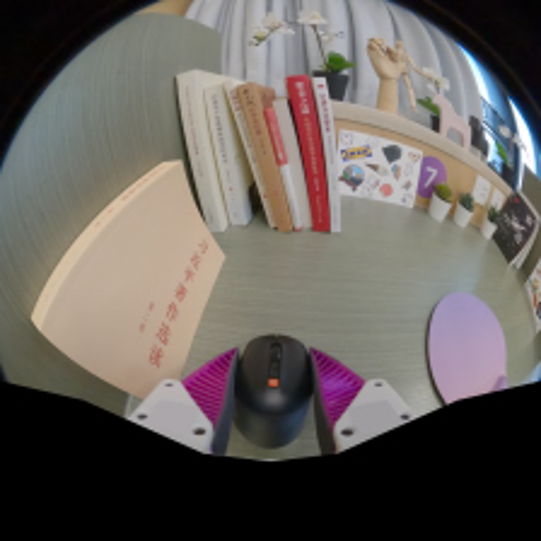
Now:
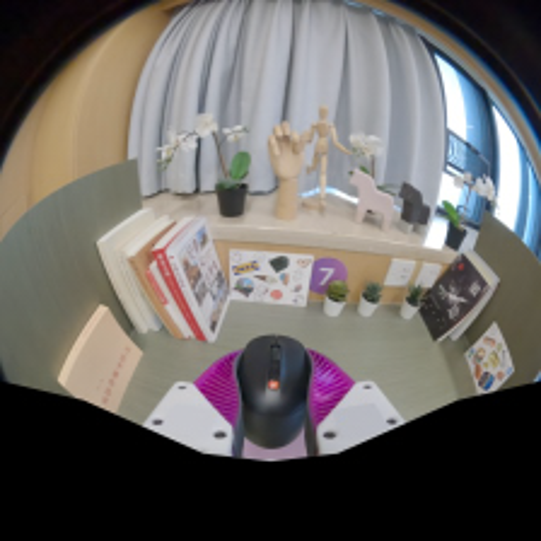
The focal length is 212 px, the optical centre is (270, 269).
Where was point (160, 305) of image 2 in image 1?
[272, 166]
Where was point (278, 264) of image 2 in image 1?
[391, 154]
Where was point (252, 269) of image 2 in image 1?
[364, 155]
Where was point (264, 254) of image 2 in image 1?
[378, 140]
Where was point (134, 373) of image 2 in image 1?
[212, 290]
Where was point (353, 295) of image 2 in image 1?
[449, 205]
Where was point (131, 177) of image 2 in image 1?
[216, 45]
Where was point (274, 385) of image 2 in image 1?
moved
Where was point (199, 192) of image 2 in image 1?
hidden
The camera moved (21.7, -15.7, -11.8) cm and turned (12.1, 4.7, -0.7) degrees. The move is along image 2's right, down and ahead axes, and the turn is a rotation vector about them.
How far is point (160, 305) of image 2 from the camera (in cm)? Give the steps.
Same point in image 1: (272, 166)
Lens distortion: too large to triangulate
Estimated depth ≈ 40.4 cm
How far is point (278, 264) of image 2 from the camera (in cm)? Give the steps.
Same point in image 1: (391, 154)
Lens distortion: too large to triangulate
Estimated depth ≈ 53.9 cm
